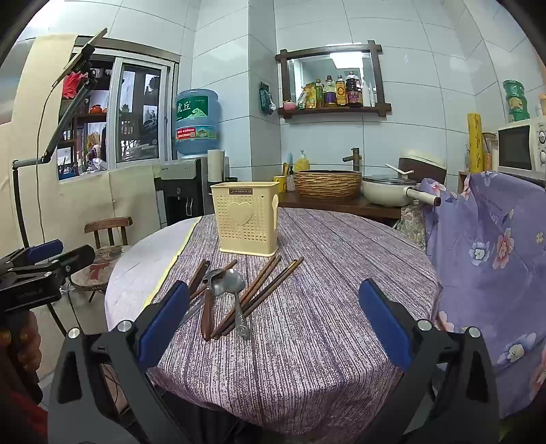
Does the gap between the lens and pixel [331, 311] exceed 390 mm? (yes/no) -> No
Does the gap between the lens and pixel [376, 126] exceed 2600 mm? (yes/no) -> No
Does the gap between the lens and pixel [189, 212] exceed 700 mm? (yes/no) -> Yes
Does the gap between the lens and pixel [145, 162] exceed 2000 mm? (yes/no) -> No
Does the gap between the lens and pixel [198, 234] exceed 900 mm? (yes/no) -> No
Does the gap between the lens and pixel [359, 158] exceed 1800 mm? (yes/no) -> No
Say the depth of pixel [211, 327]. -> 240 mm
